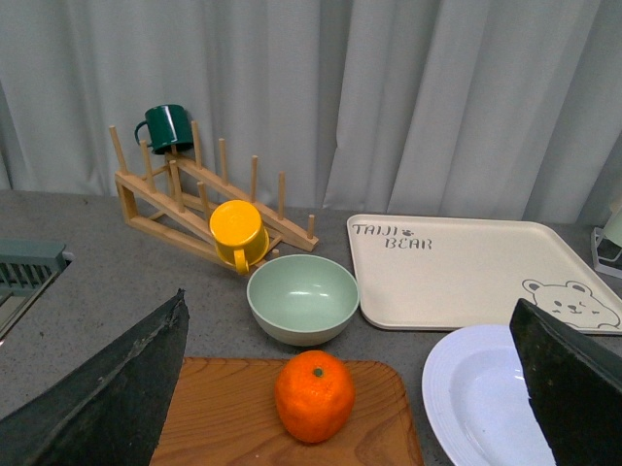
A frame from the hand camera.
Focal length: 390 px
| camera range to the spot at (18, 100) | 25.6 in |
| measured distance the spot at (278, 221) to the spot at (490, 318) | 13.6 in |
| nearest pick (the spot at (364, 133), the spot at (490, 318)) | the spot at (490, 318) |
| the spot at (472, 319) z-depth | 20.4 in |
